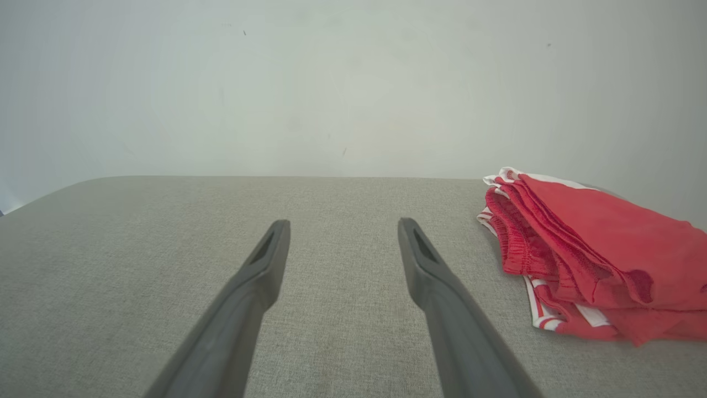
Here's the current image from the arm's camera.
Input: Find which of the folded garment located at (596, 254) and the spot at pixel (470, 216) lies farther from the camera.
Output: the spot at pixel (470, 216)
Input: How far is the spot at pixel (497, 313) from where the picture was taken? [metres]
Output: around 0.214 m
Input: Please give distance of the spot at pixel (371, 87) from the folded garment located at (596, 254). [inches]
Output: around 19.1 in
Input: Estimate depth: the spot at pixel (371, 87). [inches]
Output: around 21.5 in
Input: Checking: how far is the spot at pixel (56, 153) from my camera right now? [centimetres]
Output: around 73.1 cm
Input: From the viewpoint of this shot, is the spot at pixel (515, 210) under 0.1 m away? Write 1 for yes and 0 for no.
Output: 0
